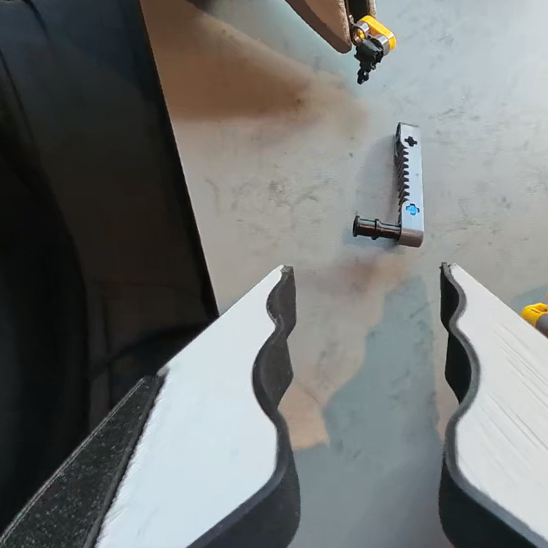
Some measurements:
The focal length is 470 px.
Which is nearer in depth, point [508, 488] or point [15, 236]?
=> point [508, 488]
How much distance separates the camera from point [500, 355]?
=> 8.9 cm
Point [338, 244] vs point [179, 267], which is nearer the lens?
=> point [338, 244]
